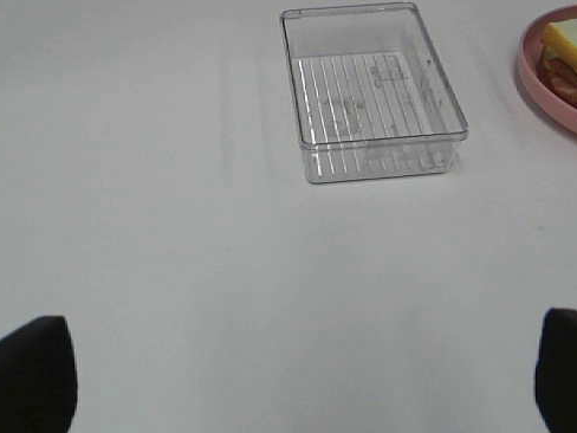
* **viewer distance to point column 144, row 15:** 64.1 centimeters
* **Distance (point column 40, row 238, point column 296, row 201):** 19.6 centimeters
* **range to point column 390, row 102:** 54.6 centimeters
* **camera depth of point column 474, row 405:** 36.4 centimeters
